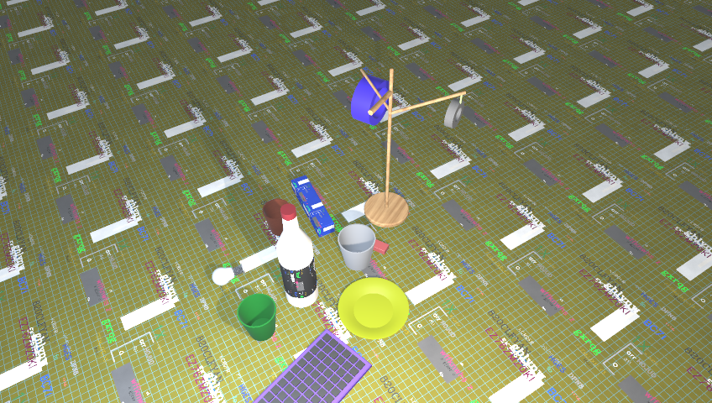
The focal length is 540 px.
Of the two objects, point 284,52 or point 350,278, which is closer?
point 350,278

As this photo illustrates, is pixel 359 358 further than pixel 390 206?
No

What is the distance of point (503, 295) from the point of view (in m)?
1.246

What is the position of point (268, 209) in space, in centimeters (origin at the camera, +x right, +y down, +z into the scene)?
(-22.3, 2.0, 136.2)

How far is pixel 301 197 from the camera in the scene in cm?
141.6

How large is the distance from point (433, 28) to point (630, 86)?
0.724 metres

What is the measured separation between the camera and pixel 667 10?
209.8 cm

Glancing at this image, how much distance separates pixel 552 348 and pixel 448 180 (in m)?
0.537

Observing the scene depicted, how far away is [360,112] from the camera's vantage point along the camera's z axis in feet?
4.042

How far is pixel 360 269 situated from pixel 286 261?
252 mm

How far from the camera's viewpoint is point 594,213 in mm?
1409

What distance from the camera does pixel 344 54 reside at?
1.930 meters

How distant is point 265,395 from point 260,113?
0.930 meters

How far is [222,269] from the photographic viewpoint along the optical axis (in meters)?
1.262

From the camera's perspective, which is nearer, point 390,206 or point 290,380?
point 290,380

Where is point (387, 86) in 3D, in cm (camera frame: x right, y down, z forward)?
(7.4, -27.0, 125.4)

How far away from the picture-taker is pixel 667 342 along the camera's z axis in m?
1.161
